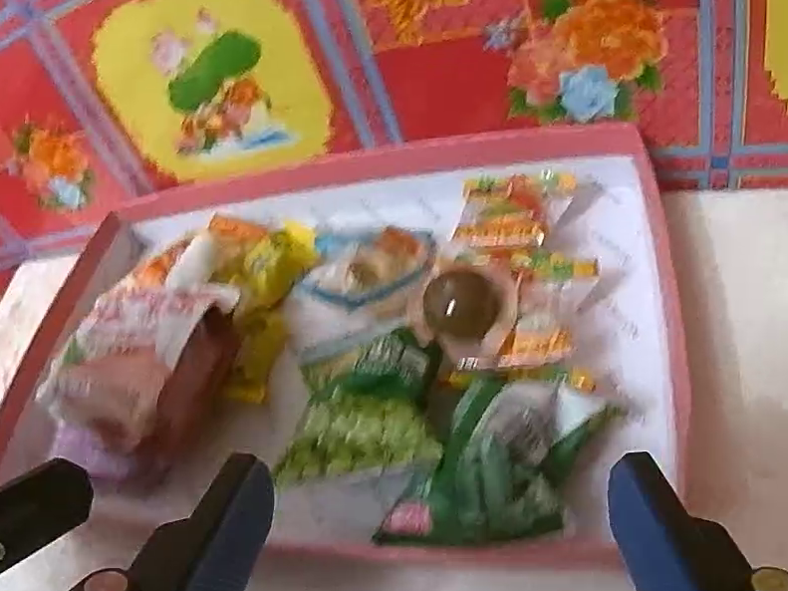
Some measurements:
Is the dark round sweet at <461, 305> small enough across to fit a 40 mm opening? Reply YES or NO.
YES
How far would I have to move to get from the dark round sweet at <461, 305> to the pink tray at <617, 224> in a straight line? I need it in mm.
89 mm
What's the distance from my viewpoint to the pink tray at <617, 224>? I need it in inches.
9.6 in
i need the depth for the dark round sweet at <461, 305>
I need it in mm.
194 mm
